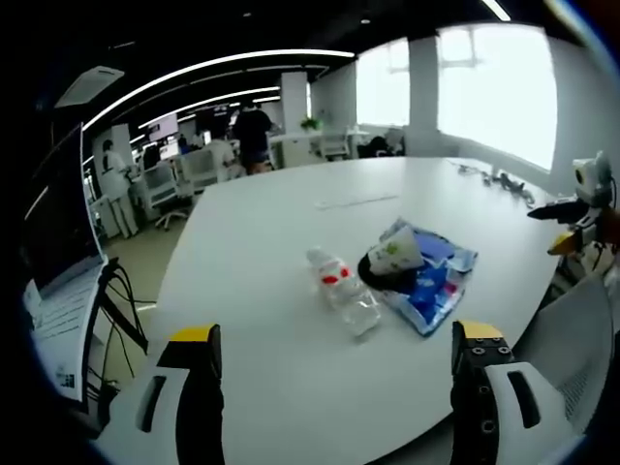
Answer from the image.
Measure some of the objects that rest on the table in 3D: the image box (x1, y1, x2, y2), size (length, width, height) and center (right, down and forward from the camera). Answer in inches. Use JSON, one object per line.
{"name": "clear plastic bottle", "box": [306, 247, 380, 336], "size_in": [6.4, 2.0, 2.3], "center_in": [1.5, 3.3, 12.2]}

